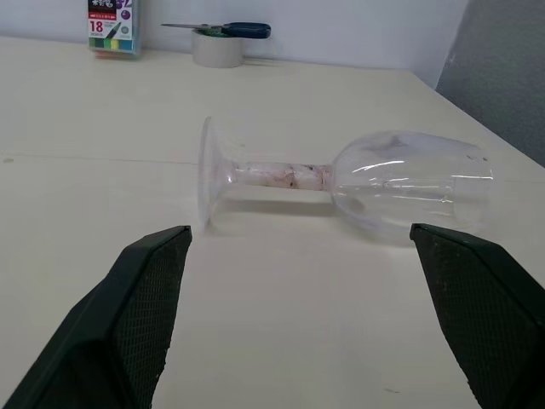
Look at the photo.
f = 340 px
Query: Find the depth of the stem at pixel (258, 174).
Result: Around 21.5 centimeters.
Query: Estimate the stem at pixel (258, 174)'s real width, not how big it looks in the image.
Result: Around 1.5 centimeters.
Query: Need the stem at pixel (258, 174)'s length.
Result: Around 6.2 centimeters.
